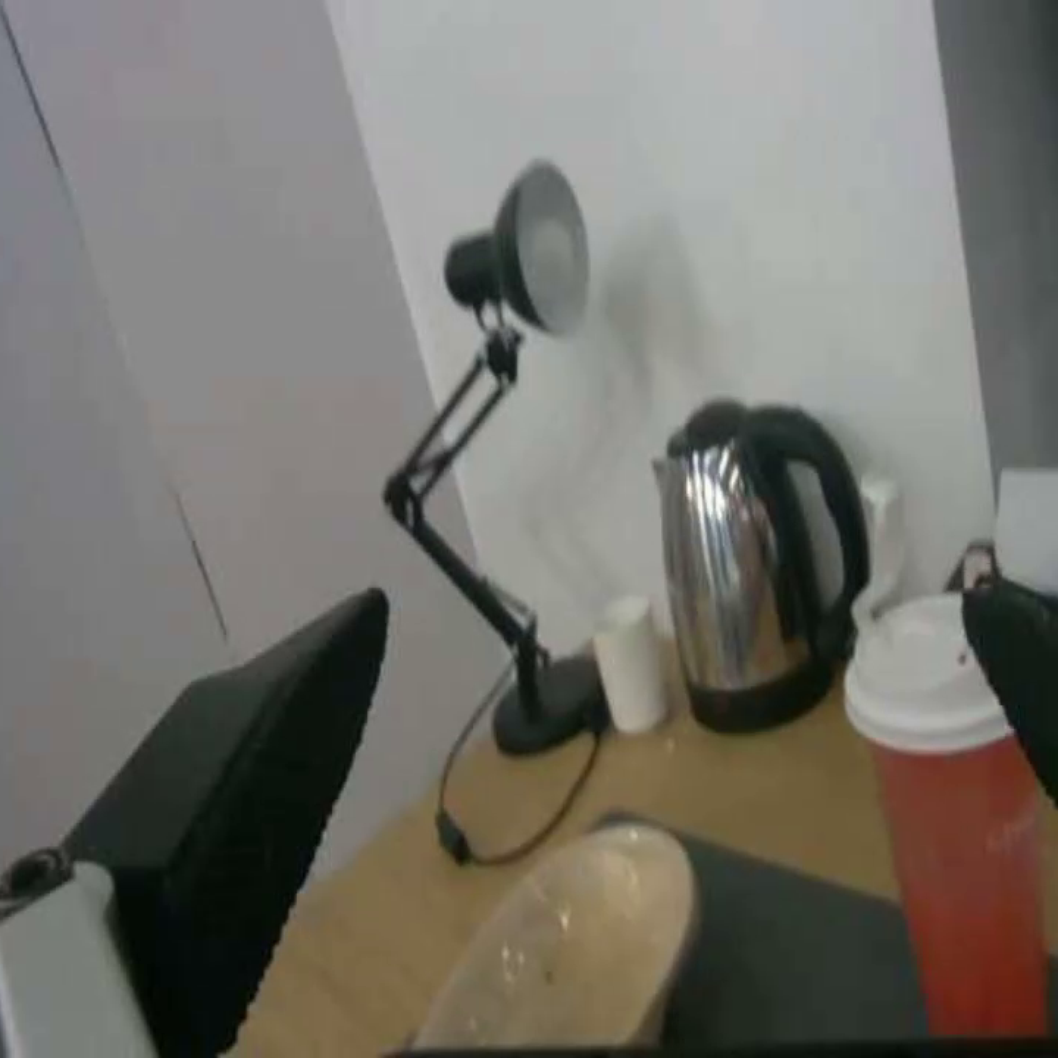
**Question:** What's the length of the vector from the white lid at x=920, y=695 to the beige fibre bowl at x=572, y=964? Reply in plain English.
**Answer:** From the white lid at x=920, y=695 to the beige fibre bowl at x=572, y=964 it is 0.294 metres.

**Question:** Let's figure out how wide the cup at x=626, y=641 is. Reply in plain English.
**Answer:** The real width of the cup at x=626, y=641 is roughly 0.067 metres.

